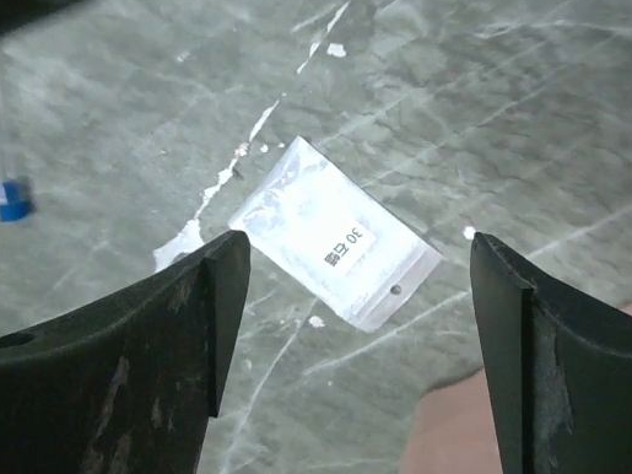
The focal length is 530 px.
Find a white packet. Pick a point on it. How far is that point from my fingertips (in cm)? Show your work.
Where the fingertips would meet: at (359, 244), depth ~ 14.9 cm
White packet: at (314, 222), depth ~ 27.0 cm
Ahead = object depth - fingertip depth = 27.0 - 14.9 = 12.1 cm
Right of the fingertips ~ -2.7 cm
Down from the fingertips ~ 0.5 cm
Straight-line distance = sqrt(ahead**2 + right**2 + down**2) = sqrt(12.1**2 + (-2.7)**2 + 0.5**2) = 12.4 cm
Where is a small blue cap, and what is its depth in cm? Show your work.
Pixel: (11, 190)
Edges: (11, 180), (16, 220)
Span in pixels = sqrt((16 - 11)**2 + (220 - 180)**2) = 40 px
Actual span ~ 2.1 cm
Distance from the camera = focal length * actual span / span in pixels = 530 * 2.1 / 40 = 27.8 cm
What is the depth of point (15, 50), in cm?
26.0
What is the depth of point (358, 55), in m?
0.254
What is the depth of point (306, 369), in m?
0.292
